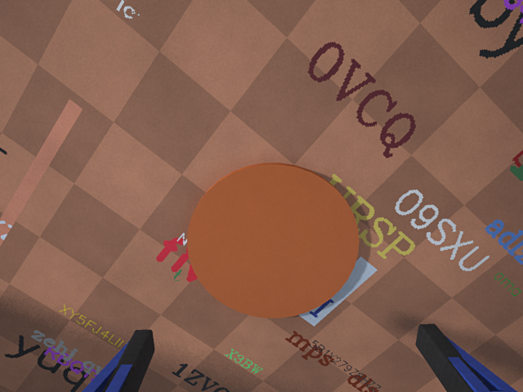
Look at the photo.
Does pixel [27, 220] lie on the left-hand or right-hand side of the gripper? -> left
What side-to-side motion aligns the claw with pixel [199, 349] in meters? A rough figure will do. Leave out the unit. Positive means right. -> -0.04
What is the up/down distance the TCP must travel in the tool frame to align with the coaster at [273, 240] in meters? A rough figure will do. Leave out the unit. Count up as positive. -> +0.01
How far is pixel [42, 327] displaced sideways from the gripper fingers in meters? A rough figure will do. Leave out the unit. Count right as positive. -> -0.14
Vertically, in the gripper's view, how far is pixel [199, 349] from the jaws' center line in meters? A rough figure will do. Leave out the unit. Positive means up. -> -0.06
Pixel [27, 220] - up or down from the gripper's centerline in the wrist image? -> up
